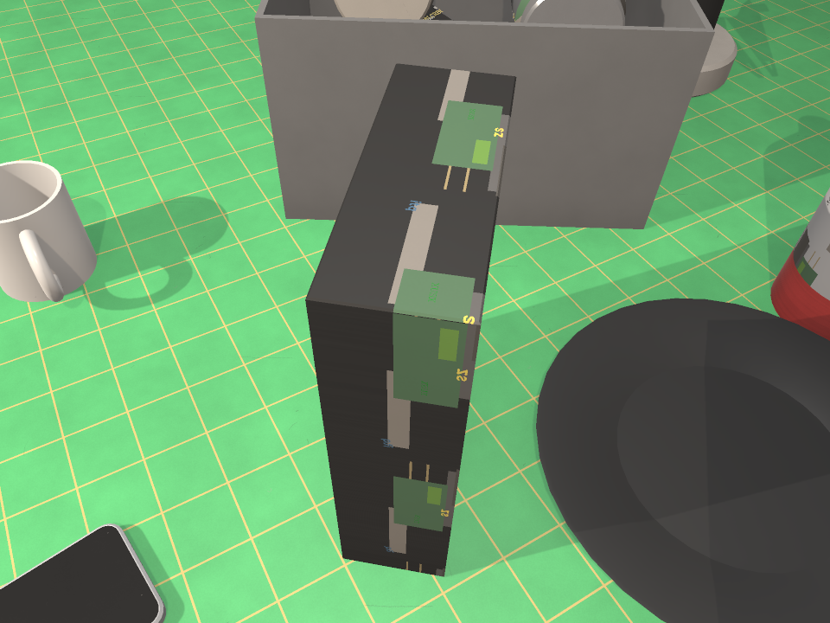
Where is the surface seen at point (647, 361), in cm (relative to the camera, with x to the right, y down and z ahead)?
(15.9, 3.4, 46.6)

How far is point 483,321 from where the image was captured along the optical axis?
0.497 metres

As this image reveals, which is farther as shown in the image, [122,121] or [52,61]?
[52,61]

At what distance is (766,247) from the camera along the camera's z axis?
0.557 meters

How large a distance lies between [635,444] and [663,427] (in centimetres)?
2.5

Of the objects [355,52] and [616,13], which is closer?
[355,52]

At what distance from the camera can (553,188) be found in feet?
1.767

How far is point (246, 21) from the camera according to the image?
801 mm

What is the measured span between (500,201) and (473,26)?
0.147 meters

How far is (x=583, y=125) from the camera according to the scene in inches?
19.53

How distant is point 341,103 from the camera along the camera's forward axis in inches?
19.14

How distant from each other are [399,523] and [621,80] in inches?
13.09

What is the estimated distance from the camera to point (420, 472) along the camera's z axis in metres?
0.290

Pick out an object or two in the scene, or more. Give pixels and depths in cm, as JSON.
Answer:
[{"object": "box", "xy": [408, 311], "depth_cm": 21.6}]

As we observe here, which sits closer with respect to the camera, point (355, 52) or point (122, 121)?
point (355, 52)

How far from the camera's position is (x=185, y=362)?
0.466m

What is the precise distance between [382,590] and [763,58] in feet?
2.375

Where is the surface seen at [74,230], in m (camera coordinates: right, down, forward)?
(-0.246, -0.058, 0.491)
